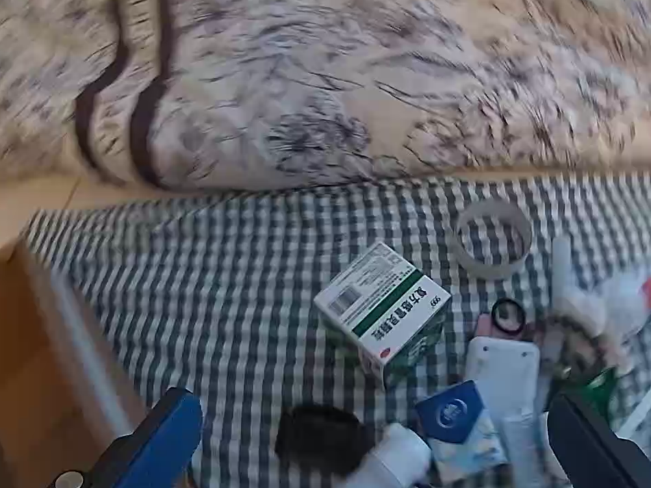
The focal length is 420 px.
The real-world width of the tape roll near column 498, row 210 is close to 8.5 centimetres.
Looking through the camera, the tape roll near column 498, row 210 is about 44.6 centimetres away.
